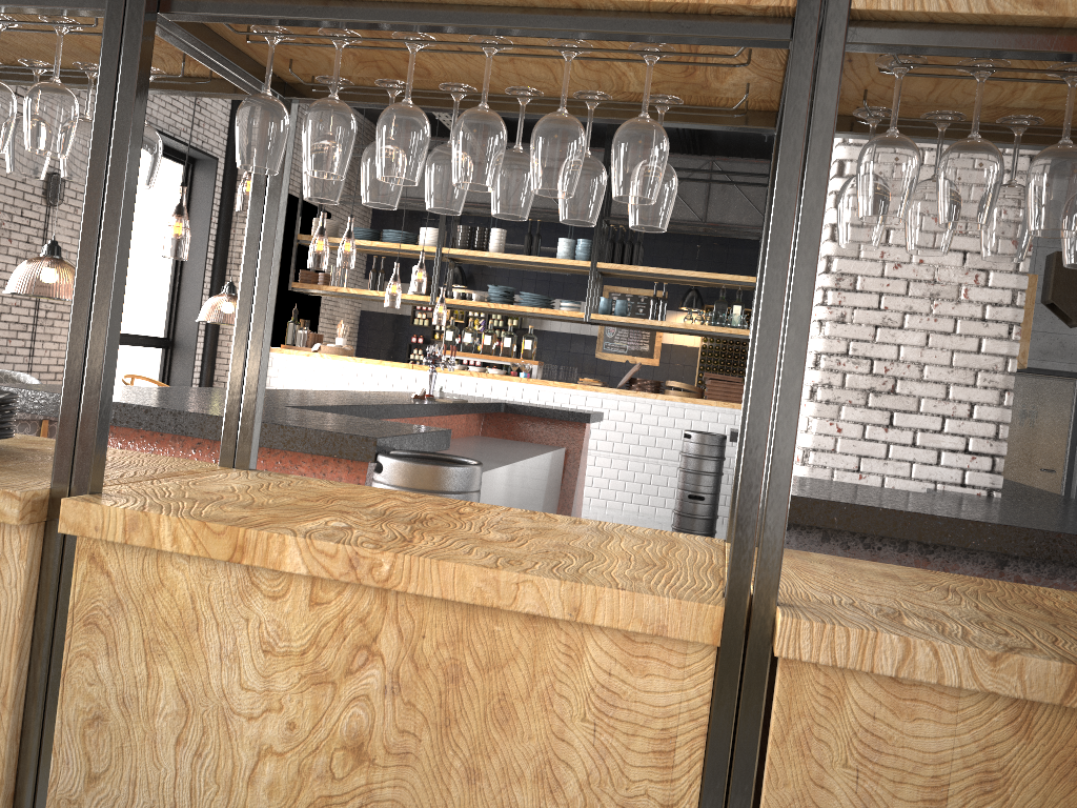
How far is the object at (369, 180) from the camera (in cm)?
204.3
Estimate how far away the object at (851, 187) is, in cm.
184.2
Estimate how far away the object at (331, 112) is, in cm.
176.3
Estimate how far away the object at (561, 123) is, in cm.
167.5
